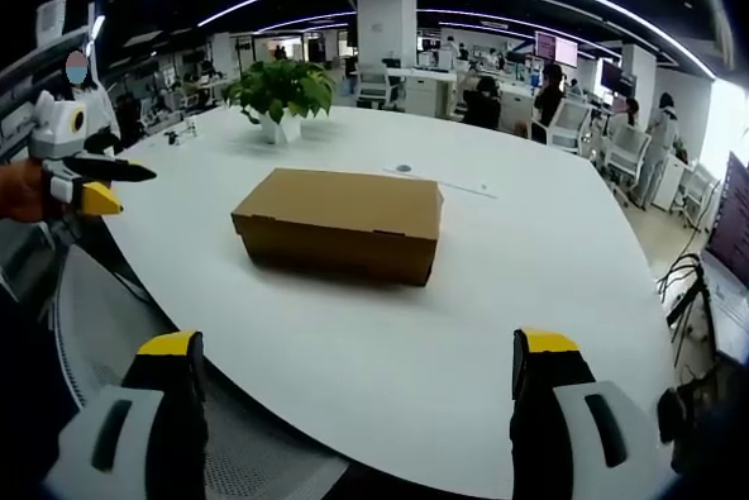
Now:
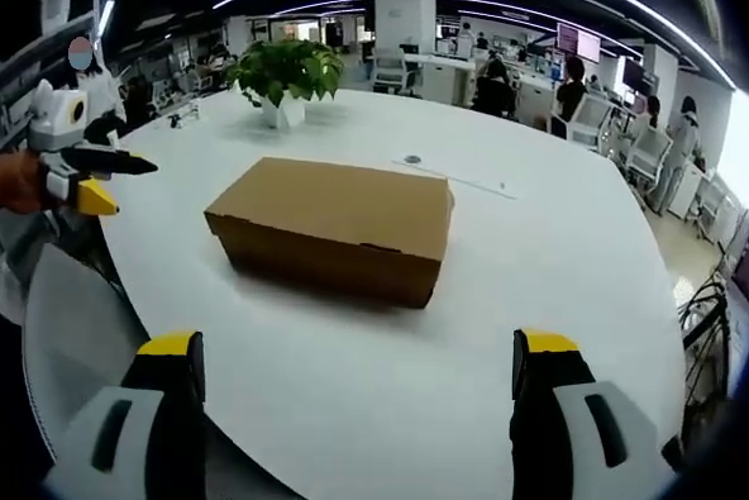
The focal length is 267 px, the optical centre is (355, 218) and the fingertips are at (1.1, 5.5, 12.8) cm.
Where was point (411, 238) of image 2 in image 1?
[411, 226]
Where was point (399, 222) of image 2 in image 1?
[400, 214]
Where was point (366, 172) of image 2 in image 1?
[366, 178]
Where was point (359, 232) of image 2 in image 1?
[368, 223]
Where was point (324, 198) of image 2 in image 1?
[336, 199]
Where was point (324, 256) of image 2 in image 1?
[339, 244]
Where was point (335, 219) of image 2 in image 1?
[346, 214]
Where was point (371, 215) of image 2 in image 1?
[377, 210]
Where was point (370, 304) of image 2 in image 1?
[377, 284]
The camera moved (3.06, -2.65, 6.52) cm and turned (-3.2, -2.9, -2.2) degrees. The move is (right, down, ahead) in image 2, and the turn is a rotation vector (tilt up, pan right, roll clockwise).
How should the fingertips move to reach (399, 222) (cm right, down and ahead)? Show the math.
Match in image 1: (400, 214)
Lens distortion: small
Corrected for the turn = (400, 214) rotated by (3.2, 2.9, 2.2) degrees = (415, 201)
Disparity in y = 201 - 222 = -21 px
Pixels from centre = 201 - 218 = -17 px
Depth = (focal length × move down - pixels from centre × move ahead) / disparity = (267 × (-2.65) - (-17) × 6.52) / (-21) = (-707.55 - (-110.84)) / (-21) = -596.71 / (-21) = 28.4 cm
Right of the camera = (x - centre x) × depth / focal length = (399 - 355) × 28.4 / 267 = 4.7 cm
Down from the camera = (y - centre y) × depth / focal length = (222 - 218) × 28.4 / 267 = 0.4 cm
From the fingertips = (right, down, depth) - fingertips = (4.7, 0.4, 28.4) - (1.1, 5.5, 12.8) = (3.6, -5.1, 15.6) cm
Is that point where the fingertips would close? no
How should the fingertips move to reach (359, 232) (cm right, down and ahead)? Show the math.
Match in image 1: (368, 223)
Lens distortion: small
Corrected for the turn = (368, 223) rotated by (3.2, 2.9, 2.2) degrees = (382, 209)
Disparity in x = 382 - 359 = 23 px
Pixels from centre = 382 - 355 = 27 px
Depth = (focal length × move right - pixels from centre × move ahead) / disparity = (267 × 3.06 - 27 × 6.52) / 23 = (817.02 - 176.04) / 23 = 640.98 / 23 = 27.9 cm
Right of the camera = (x - centre x) × depth / focal length = (359 - 355) × 27.9 / 267 = 0.4 cm
Down from the camera = (y - centre y) × depth / focal length = (232 - 218) × 27.9 / 267 = 1.5 cm
From the fingertips = (right, down, depth) - fingertips = (0.4, 1.5, 27.9) - (1.1, 5.5, 12.8) = (-0.7, -4.0, 15.1) cm
Is that point where the fingertips would close? no
